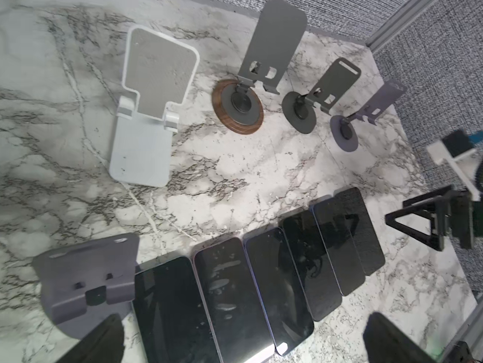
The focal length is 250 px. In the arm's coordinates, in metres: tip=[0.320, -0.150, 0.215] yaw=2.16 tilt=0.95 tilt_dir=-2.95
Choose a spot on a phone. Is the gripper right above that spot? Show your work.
Phone: pixel (167, 304)
Where the gripper would land: (147, 308)
Gap right in the picture ≈ 0.021 m
Gap up in the picture ≈ 0.002 m
Picture right, in the arm's axes = (cos(yaw), sin(yaw)) = (cos(2.16), sin(2.16)) = (-0.556, 0.831)
Picture up, in the arm's axes = (-sin(yaw), cos(yaw)) = (-0.831, -0.556)
Move = gap right * picture right + gap up * picture up = 0.021 * (-0.556, 0.831) + 0.002 * (-0.831, -0.556) = (-0.013, 0.016) m
Goal = tip + move = (0.320, -0.150) + (-0.013, 0.016) = (0.307, -0.134) m
Distance to move = sqrt((-0.013)^2 + 0.016^2) = 0.021 m
Lined up (within 0.02 m)? 0.021 >= 0.02, so no
